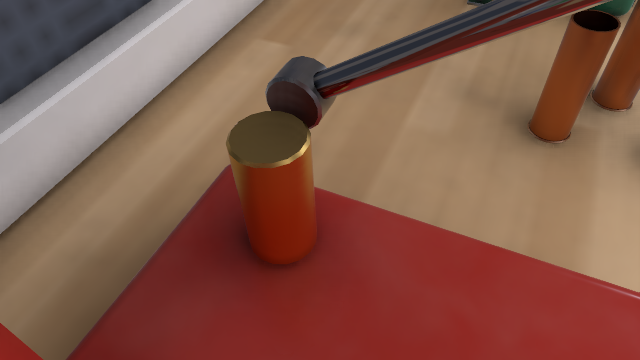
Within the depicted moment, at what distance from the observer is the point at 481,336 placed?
0.758 ft

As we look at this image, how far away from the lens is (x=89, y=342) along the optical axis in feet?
0.77

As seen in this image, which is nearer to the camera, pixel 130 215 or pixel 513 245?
pixel 513 245

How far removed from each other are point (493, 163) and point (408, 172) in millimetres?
76

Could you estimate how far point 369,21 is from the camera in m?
0.58

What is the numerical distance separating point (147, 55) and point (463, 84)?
321 mm

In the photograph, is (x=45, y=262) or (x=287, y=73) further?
(x=45, y=262)

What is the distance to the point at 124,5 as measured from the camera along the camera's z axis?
0.46 metres

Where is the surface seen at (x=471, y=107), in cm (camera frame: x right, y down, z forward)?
(15.0, -7.2, 46.2)

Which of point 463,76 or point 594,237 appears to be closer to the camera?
point 594,237

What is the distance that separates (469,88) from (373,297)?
31.0 centimetres

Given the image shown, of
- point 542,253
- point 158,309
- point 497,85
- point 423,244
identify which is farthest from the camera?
point 497,85

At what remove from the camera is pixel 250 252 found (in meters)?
0.27

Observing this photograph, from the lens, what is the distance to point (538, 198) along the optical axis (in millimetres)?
380

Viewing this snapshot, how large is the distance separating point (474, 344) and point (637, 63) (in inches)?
13.04

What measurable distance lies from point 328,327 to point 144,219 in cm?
20.8

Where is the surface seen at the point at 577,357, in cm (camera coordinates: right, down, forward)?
(12.3, 8.5, 22.3)

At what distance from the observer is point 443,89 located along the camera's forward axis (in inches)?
19.03

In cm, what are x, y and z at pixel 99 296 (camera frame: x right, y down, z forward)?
(-15.7, 8.3, 33.2)

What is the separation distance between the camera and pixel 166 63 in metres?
0.49

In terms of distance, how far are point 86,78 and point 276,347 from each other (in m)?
0.30

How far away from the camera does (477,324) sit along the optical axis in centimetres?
23.5

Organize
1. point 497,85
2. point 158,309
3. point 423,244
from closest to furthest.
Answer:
point 158,309 < point 423,244 < point 497,85
